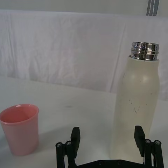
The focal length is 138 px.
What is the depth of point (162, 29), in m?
0.52
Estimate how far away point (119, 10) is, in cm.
74.1
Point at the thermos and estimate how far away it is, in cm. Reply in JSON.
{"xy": [136, 107], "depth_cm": 20.5}
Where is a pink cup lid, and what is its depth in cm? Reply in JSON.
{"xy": [20, 127], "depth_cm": 23.8}
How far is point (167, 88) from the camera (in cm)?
58.7
